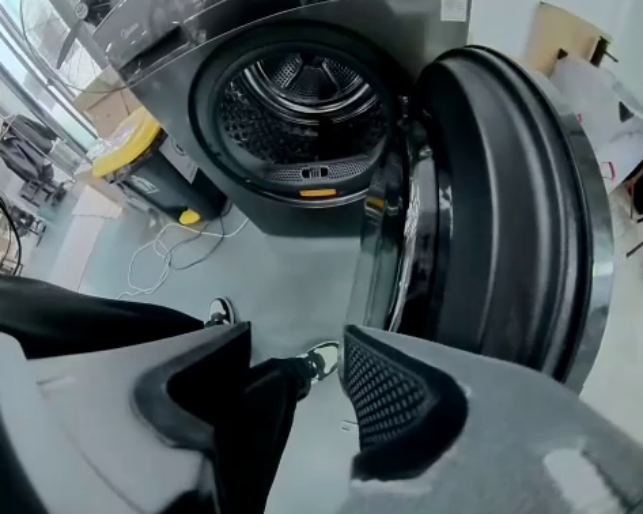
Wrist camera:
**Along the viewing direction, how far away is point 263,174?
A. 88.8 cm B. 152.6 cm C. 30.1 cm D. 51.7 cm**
D

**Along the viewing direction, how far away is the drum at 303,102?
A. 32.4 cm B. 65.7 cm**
B

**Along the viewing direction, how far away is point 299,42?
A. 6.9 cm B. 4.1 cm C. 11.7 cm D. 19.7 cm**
D

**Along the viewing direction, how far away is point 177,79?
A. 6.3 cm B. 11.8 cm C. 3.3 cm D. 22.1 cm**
D

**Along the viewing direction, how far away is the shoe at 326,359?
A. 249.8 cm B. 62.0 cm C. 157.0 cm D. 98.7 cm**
B

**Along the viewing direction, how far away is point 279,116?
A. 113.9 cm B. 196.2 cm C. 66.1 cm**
C

